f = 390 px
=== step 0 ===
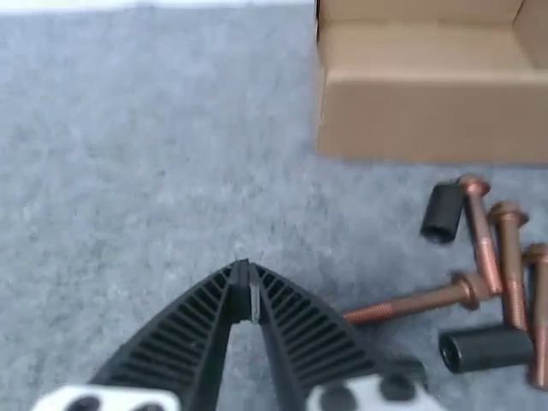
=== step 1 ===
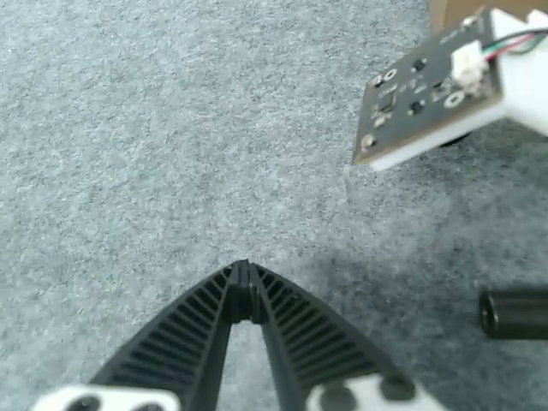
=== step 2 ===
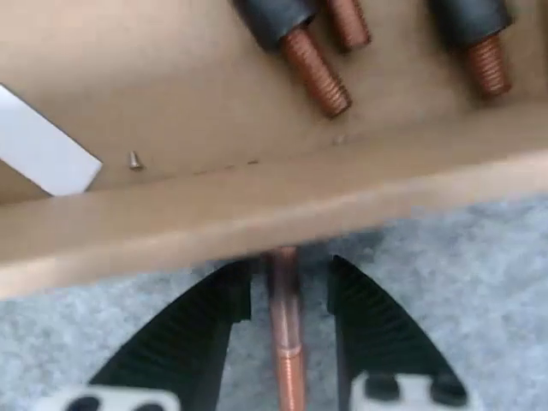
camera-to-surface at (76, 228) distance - 2.6 inches
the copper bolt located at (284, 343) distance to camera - 4.7 inches
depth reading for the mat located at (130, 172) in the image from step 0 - 10.1 inches
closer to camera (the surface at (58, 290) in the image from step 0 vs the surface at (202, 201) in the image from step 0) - the surface at (58, 290) in the image from step 0
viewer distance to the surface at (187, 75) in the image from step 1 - 10.4 inches
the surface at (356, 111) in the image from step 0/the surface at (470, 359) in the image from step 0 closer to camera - the surface at (470, 359) in the image from step 0
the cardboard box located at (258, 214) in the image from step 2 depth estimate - 2.1 inches
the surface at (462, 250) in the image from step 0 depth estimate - 8.6 inches
